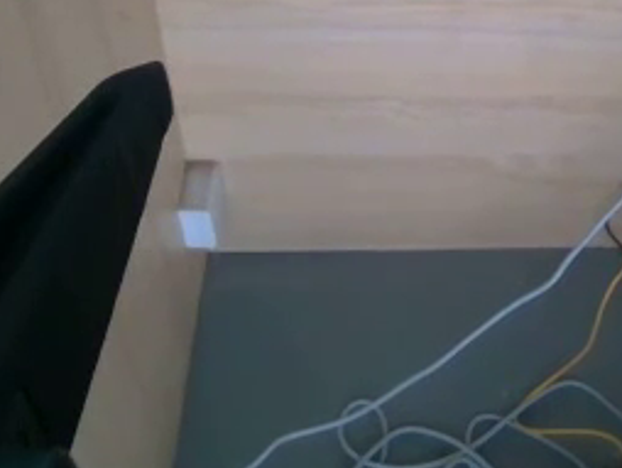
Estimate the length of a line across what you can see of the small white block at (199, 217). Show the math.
True size ≈ 11.5 cm
Endpoints: (199, 162), (199, 248)
Size in pixels = 248 - 162 = 86 px
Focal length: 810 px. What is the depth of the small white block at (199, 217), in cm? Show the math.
Depth = focal length × true size / size in pixels = 810 × 11.5 / 86 = 108.3 cm
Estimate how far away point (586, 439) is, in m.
1.077
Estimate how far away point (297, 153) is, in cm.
110.4
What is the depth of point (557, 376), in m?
1.130
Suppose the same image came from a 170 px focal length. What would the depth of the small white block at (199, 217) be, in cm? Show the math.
Depth = focal length × true size / size in pixels = 170 × 11.5 / 86 = 22.7 cm
